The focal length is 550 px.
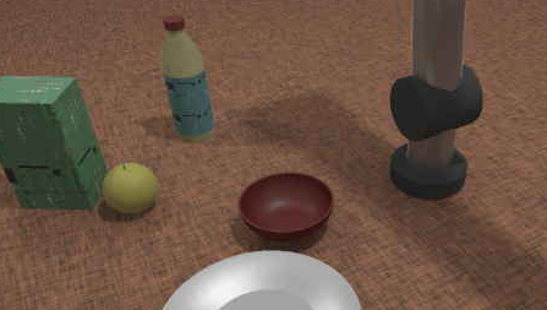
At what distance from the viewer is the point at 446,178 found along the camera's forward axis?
76.7cm

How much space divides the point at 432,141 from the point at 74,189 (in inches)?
19.75

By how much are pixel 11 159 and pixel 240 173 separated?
0.302m

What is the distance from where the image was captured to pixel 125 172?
2.579 ft

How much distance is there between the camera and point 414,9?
27.16 inches

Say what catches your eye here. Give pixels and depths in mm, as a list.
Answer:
- bowl (286, 206): 792 mm
- box (43, 141): 771 mm
- bottle (186, 83): 897 mm

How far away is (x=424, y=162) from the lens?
0.775 meters

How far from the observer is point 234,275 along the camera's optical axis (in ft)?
2.219

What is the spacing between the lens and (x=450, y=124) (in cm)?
72.8

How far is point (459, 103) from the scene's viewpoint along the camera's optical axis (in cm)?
71.5

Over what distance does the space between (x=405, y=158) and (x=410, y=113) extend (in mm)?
102

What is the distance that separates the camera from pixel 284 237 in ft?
2.286

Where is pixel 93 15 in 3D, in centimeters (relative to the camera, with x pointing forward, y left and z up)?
(147.7, 42.9, 33.6)

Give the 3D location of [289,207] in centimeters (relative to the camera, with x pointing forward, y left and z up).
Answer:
(79.0, -2.4, -7.6)
